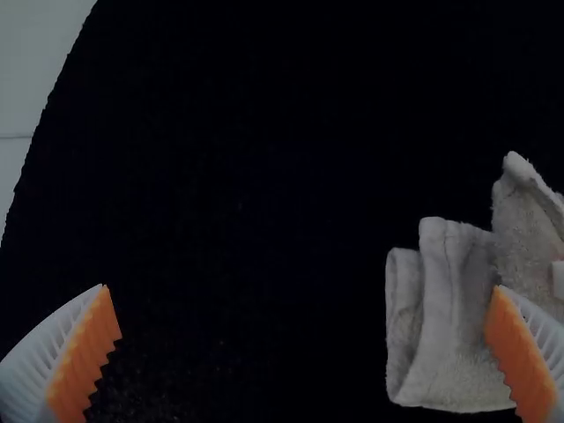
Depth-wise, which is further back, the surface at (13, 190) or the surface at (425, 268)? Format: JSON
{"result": "surface at (13, 190)"}
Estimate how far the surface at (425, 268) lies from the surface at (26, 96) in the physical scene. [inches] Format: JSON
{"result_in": 12.3}
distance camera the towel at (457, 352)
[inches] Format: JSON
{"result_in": 7.8}
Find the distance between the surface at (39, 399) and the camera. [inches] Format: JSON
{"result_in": 3.0}
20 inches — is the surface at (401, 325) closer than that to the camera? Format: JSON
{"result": true}
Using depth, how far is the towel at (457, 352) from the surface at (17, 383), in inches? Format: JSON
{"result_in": 7.0}
